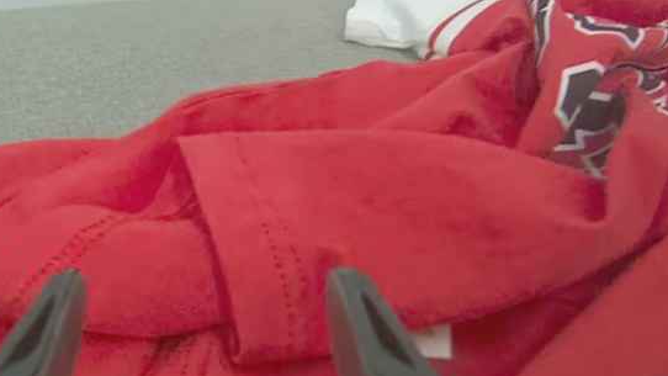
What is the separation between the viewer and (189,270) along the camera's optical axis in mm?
137

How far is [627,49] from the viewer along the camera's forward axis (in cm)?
24.0

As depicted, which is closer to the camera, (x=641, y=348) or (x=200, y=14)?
(x=641, y=348)

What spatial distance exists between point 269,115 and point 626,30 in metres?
0.134

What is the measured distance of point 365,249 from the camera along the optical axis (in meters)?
0.150

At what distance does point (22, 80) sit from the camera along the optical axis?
0.244 m

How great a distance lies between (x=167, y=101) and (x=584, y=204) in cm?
15.6

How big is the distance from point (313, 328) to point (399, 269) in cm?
2.8

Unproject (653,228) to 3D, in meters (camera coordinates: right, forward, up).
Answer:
(0.087, 0.185, -0.012)

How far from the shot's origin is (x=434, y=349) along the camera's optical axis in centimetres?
15.7

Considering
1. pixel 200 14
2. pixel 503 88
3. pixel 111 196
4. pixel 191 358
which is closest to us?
pixel 191 358

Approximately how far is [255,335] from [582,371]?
0.080 meters

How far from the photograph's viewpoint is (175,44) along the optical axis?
299 millimetres

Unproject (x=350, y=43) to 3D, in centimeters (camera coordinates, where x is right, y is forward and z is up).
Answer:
(0.7, 33.0, 7.4)

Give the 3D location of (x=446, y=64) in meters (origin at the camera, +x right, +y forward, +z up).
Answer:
(0.042, 0.255, 0.047)

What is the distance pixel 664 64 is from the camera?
269mm

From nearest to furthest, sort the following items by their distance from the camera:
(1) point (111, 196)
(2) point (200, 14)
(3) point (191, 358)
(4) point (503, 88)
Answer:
1. (3) point (191, 358)
2. (1) point (111, 196)
3. (4) point (503, 88)
4. (2) point (200, 14)

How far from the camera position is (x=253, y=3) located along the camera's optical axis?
1.230ft

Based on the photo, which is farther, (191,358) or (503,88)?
(503,88)

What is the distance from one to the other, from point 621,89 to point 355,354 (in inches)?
6.72

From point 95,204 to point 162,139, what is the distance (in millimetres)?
30

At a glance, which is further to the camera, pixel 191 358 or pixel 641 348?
pixel 641 348

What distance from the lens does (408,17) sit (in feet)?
1.058
